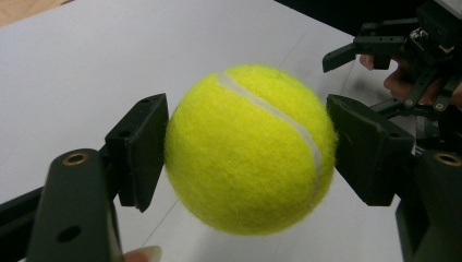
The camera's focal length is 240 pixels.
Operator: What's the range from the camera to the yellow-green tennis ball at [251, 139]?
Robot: It's about 78 mm away.
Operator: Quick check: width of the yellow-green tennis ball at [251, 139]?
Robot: That'd be about 66 mm.
